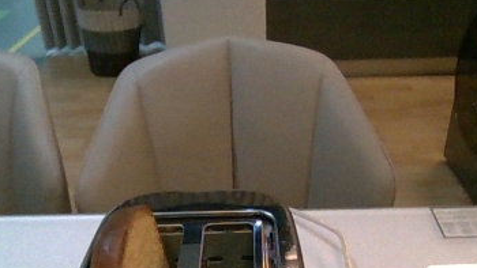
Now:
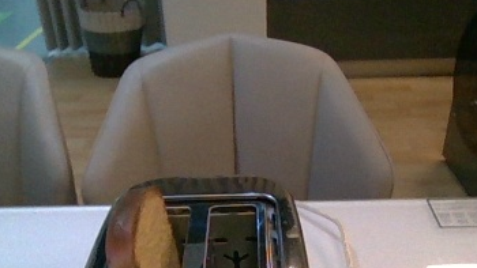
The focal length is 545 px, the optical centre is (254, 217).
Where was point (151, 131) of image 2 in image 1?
[147, 136]
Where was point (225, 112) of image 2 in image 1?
[223, 116]
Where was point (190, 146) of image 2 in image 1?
[186, 151]
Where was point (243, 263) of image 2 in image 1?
out of view
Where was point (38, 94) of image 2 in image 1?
[31, 98]
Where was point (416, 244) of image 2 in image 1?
[419, 254]
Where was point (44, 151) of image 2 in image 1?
[37, 157]
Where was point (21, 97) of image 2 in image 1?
[13, 101]
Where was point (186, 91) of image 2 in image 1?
[182, 95]
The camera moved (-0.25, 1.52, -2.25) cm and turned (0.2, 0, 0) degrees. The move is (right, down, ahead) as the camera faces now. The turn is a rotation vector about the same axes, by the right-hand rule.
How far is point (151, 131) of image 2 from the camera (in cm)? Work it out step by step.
In image 1: (147, 136)
Lens distortion: small
Corrected for the turn = (147, 136) rotated by (-0.2, 0, 0) degrees = (147, 138)
Parallax in y = 138 − 131 = 7 px, too small to triangulate
Estimated depth ≈ 90.1 cm
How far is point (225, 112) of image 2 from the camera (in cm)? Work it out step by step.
In image 1: (223, 116)
Lens distortion: small
Corrected for the turn = (223, 116) rotated by (-0.2, 0, 0) degrees = (223, 118)
Parallax in y = 118 − 112 = 6 px, too small to triangulate
Estimated depth ≈ 92.7 cm
